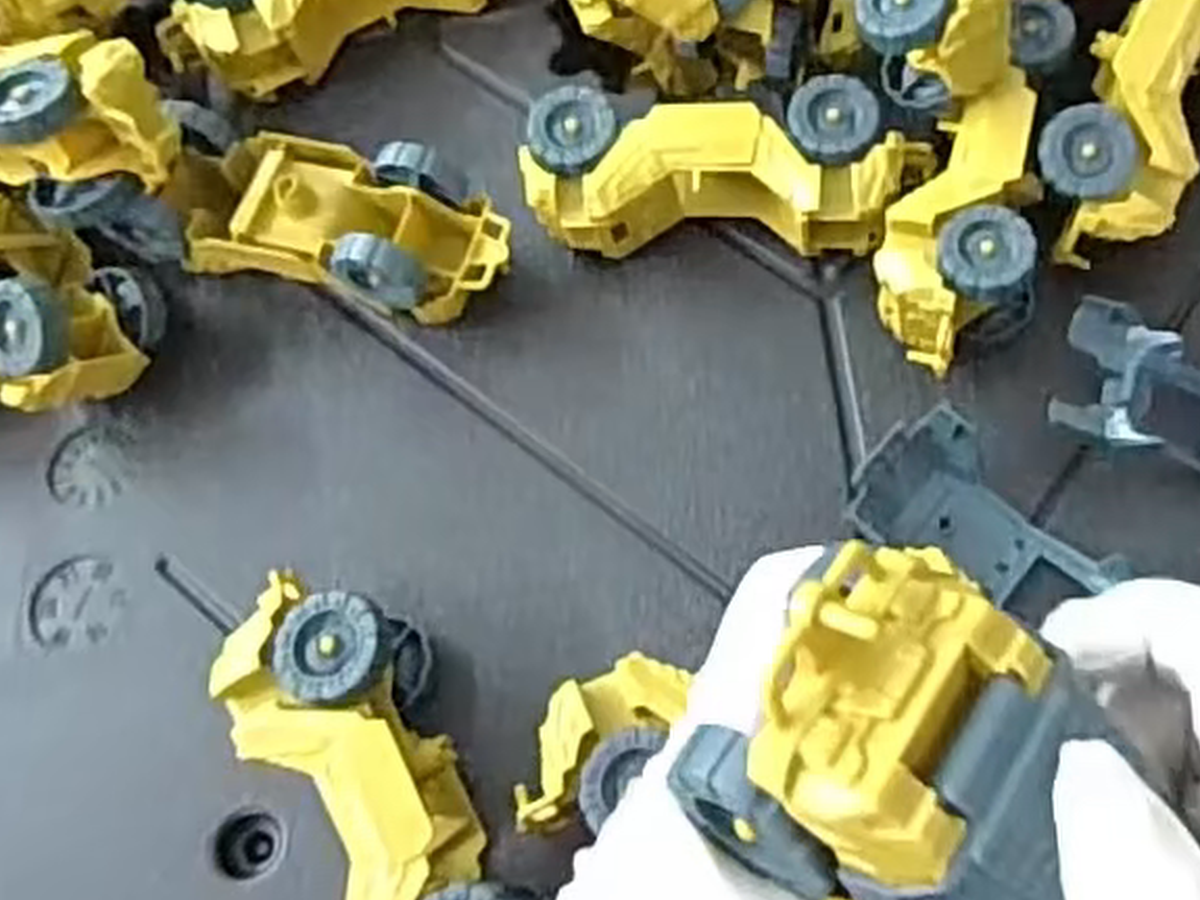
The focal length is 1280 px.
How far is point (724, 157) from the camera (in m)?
0.534
